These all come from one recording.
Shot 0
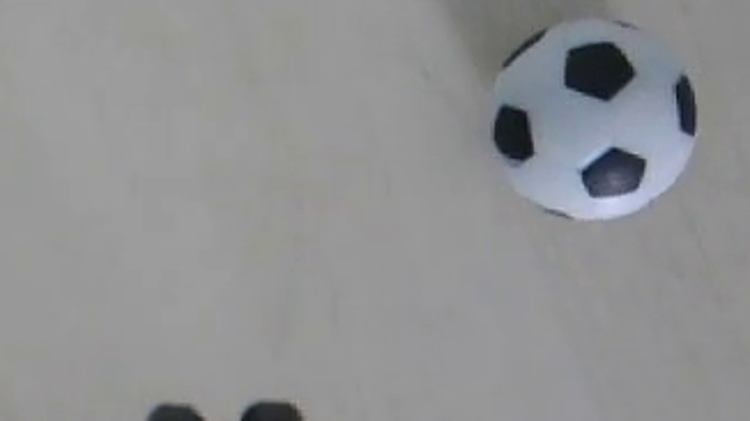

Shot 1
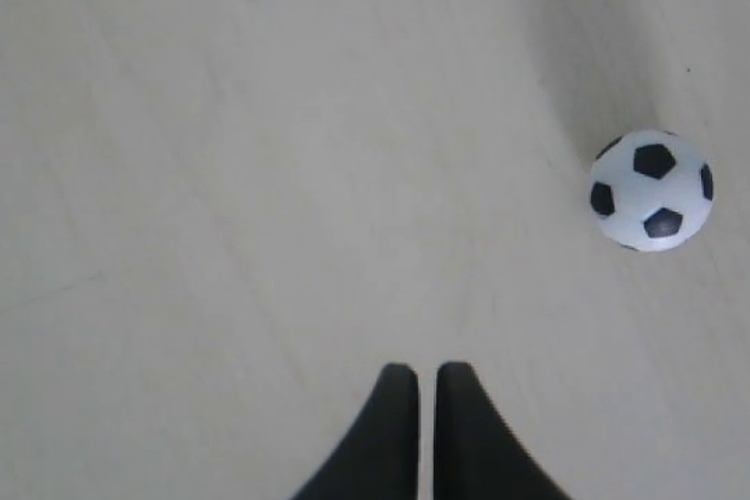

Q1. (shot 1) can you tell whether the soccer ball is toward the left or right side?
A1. right

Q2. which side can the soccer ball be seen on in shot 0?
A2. right

